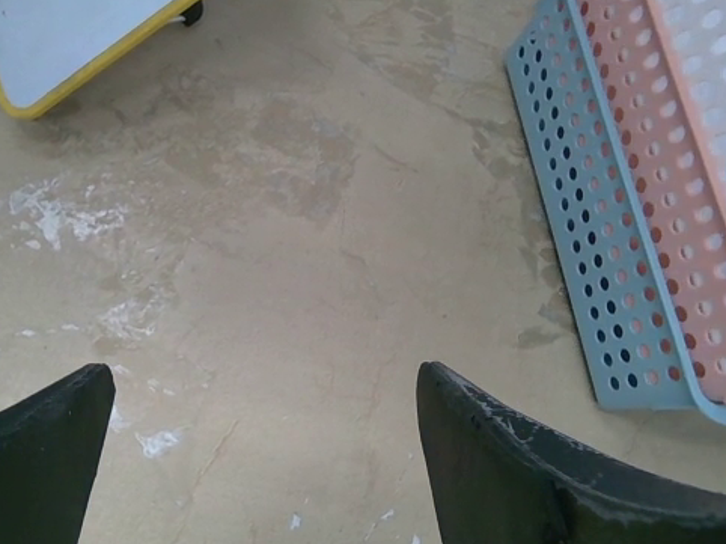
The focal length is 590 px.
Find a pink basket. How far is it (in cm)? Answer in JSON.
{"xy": [725, 332], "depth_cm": 28.0}
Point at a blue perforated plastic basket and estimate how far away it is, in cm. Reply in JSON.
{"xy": [637, 356], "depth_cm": 33.6}
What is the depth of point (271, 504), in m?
0.326
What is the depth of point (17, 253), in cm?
33.9
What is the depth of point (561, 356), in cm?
38.6
